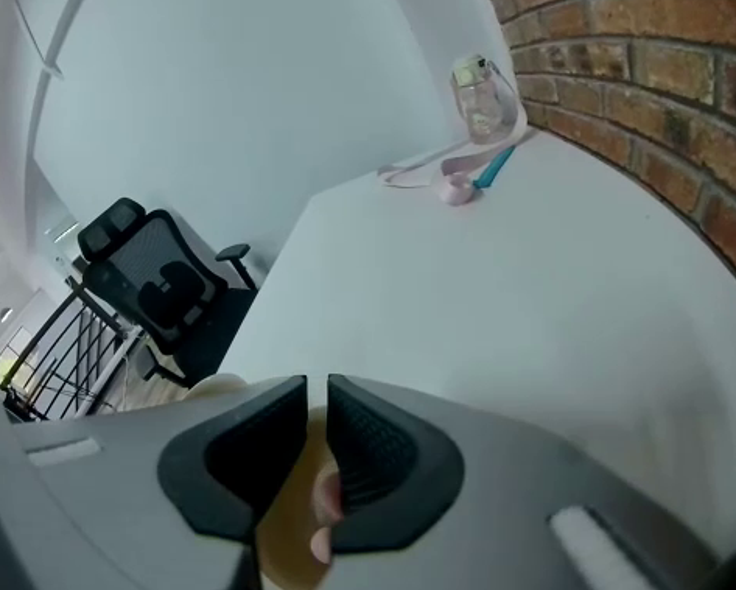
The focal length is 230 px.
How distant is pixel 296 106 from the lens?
0.558m

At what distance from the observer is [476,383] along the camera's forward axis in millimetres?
177

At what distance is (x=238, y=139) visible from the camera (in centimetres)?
62.8

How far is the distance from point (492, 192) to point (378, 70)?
0.503 m

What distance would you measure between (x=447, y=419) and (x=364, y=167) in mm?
770

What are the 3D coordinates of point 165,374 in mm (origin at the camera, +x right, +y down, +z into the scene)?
(-746, 337, 682)

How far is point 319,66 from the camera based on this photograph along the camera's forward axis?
0.471 metres

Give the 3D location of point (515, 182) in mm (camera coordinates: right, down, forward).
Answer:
(232, -160, 316)

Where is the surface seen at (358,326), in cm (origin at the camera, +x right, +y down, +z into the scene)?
(-1.0, 3.4, 25.6)

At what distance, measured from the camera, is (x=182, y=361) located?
2.782 ft

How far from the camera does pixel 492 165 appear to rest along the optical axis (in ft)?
1.189

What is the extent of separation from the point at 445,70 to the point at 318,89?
364 mm

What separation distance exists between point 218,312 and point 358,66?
3.853 feet

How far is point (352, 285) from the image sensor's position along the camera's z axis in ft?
0.993

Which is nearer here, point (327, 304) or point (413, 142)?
point (327, 304)

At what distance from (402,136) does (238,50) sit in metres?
0.585

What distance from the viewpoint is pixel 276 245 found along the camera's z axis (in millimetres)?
977

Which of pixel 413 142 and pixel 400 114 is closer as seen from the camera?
pixel 400 114

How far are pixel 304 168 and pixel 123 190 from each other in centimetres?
109.4

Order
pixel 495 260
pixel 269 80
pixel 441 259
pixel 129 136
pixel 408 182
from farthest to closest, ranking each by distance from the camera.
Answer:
pixel 129 136 > pixel 269 80 > pixel 408 182 > pixel 441 259 > pixel 495 260

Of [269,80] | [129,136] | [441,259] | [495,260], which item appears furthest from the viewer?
[129,136]

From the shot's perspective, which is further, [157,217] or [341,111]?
[157,217]

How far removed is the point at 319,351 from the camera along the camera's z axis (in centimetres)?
25.1
